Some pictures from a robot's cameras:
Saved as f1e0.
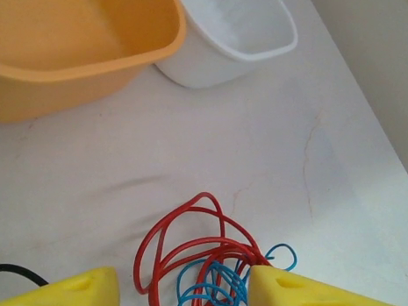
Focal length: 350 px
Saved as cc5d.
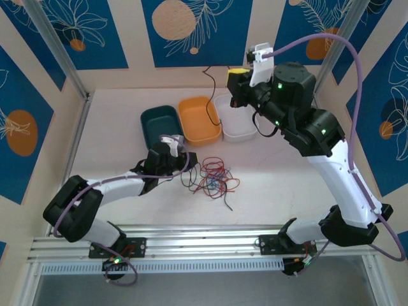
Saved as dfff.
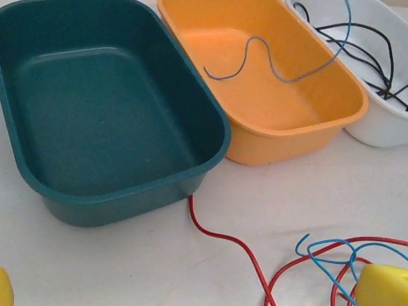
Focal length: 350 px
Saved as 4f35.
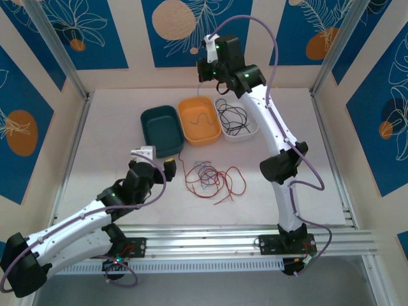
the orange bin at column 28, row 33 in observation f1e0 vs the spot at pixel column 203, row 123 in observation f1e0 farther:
The spot at pixel column 203, row 123 in observation f1e0
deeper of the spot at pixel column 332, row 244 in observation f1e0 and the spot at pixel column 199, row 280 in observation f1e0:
The spot at pixel column 332, row 244 in observation f1e0
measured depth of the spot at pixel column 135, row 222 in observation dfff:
283 mm
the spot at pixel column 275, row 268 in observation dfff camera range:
286 mm
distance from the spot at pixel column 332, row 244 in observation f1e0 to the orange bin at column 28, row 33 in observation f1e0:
324 mm
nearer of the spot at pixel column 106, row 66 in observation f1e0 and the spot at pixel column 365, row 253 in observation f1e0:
The spot at pixel column 106, row 66 in observation f1e0
